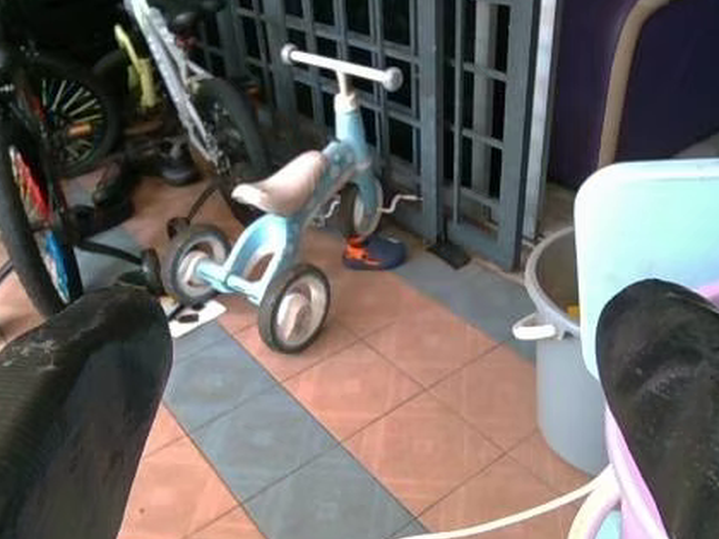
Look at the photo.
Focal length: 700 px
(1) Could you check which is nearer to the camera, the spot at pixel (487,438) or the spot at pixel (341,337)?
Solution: The spot at pixel (487,438).
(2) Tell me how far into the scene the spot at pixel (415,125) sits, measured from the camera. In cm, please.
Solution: About 145 centimetres.
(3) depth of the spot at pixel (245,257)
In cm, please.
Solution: About 137 centimetres.
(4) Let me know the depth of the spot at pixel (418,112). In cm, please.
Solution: About 145 centimetres.
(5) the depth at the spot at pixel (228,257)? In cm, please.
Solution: About 143 centimetres.
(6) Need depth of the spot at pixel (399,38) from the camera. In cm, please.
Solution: About 142 centimetres.
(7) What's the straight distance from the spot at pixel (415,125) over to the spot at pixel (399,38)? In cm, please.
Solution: About 18 centimetres.
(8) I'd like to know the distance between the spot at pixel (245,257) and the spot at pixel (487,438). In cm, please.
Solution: About 59 centimetres.
